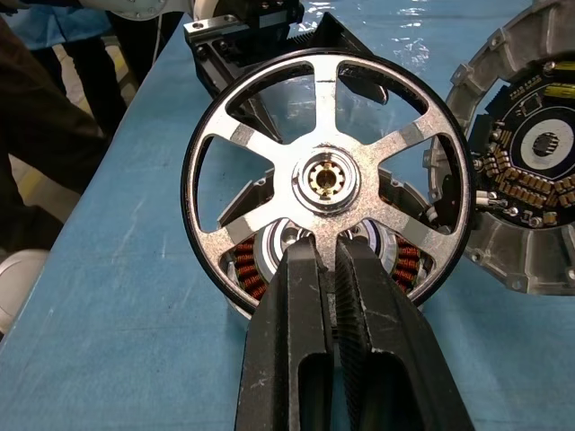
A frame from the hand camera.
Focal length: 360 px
Which is at a greater distance from the camera, the spot at pixel <296, 259> or the spot at pixel <74, 266>?

the spot at pixel <74, 266>

Which is at a greater distance from the camera, the spot at pixel <504, 379> or the spot at pixel <544, 282>?

the spot at pixel <504, 379>

Which is at a greater distance from the camera, the spot at pixel <126, 181> or the spot at pixel <102, 397>?

the spot at pixel <126, 181>

how far is it the spot at pixel <102, 397> to the spot at pixel <126, 181>

14.0 cm

